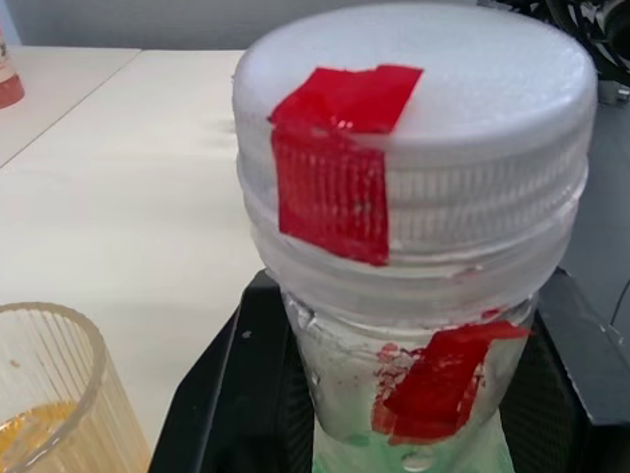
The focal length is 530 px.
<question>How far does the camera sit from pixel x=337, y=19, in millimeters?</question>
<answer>approximately 67 millimeters</answer>
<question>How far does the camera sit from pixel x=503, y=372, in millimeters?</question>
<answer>approximately 63 millimeters</answer>
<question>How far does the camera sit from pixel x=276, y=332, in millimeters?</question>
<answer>approximately 66 millimeters</answer>
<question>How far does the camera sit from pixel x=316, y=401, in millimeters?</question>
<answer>approximately 70 millimeters</answer>
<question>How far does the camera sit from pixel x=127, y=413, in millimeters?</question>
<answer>approximately 179 millimeters</answer>
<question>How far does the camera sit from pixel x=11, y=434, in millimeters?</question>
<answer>approximately 191 millimeters</answer>
